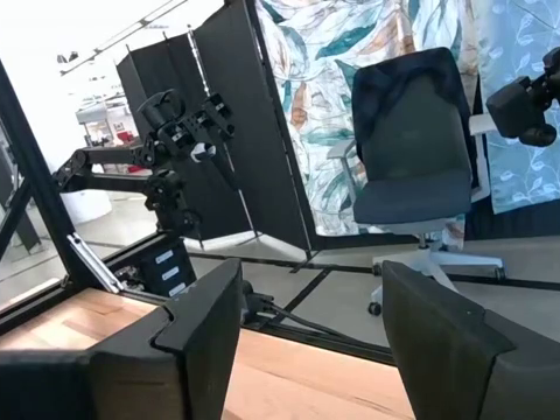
Please report the distance between the lens and the black folding screen at (x=246, y=128). Roughly is fine. 265 centimeters
How much distance separates the camera from the point at (x=97, y=377)? Roughly is fine. 3 centimeters
How far away does the leaf-print curtain at (x=309, y=53) sit from the point where this was shot? Roughly is fine. 202 centimeters
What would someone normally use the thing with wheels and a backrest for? Sitting on
Compare the depth of the point at (x=153, y=99) and the office chair at (x=410, y=139); which is closer to the camera? the point at (x=153, y=99)
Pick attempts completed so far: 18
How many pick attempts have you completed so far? 18 pick attempts
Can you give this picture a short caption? A robot workspace with an office chair in front of patterned curtains.
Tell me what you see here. Past your dark gripper fingers and a wooden tabletop, there's a black robot arm on the left, dark folding panels, an office chair with dark fabric over its back, and leaf-patterned curtains behind it.
